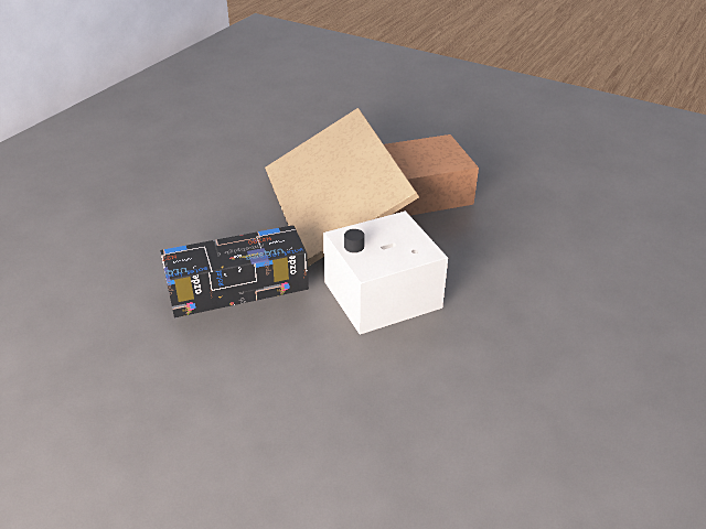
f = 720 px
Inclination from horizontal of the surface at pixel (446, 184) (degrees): 90
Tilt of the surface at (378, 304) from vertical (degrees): 0
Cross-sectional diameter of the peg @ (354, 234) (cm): 1.5
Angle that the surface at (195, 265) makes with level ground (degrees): 0
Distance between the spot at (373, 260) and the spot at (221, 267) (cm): 11.1
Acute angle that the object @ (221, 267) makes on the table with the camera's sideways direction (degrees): 19
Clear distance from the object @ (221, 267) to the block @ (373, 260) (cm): 1.5
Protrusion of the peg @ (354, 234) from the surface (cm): 1.1
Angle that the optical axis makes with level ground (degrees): 39
